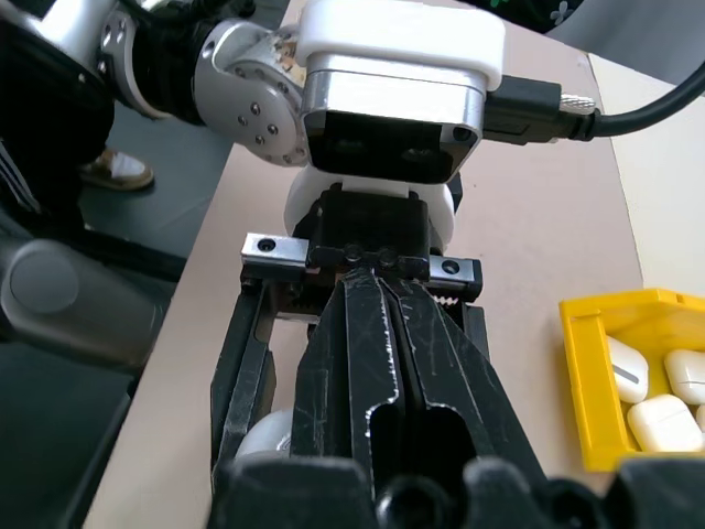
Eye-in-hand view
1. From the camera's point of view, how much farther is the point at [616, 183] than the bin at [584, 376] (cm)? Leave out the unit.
15.9
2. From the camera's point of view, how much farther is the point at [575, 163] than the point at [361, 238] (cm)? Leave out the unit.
32.0
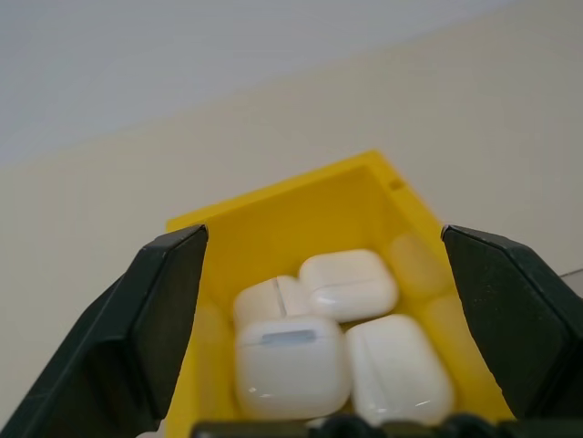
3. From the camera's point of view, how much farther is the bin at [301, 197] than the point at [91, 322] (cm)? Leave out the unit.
11.5
